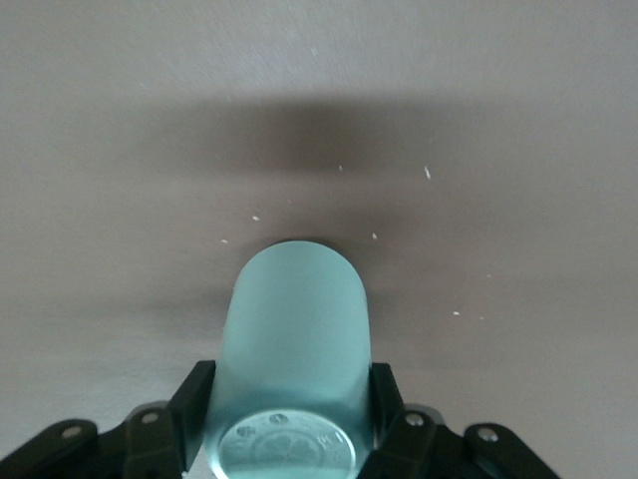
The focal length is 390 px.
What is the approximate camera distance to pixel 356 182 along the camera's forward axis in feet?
0.592

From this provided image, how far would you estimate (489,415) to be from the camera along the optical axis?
23.6 centimetres

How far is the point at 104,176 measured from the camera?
0.178 meters

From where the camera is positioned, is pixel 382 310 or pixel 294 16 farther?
pixel 382 310

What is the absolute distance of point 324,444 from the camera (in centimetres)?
12.6

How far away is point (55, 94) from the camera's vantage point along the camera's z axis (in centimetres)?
16.5

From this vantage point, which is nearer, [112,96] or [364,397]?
[364,397]

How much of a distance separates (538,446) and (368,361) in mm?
171

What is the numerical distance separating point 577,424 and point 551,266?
117 mm

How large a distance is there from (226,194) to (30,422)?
0.197 metres

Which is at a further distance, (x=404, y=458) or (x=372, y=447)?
(x=372, y=447)

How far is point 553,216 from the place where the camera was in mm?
188

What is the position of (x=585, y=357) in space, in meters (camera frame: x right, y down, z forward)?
(0.152, 0.067, 0.220)

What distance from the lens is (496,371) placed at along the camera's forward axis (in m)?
0.223

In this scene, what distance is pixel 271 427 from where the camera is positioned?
124 millimetres

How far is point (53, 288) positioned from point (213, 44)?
0.491 feet

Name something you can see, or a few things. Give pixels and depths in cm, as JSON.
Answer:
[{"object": "cup", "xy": [294, 328], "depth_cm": 14.5}]

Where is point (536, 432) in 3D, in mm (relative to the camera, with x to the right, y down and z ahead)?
(136, 121, 242)
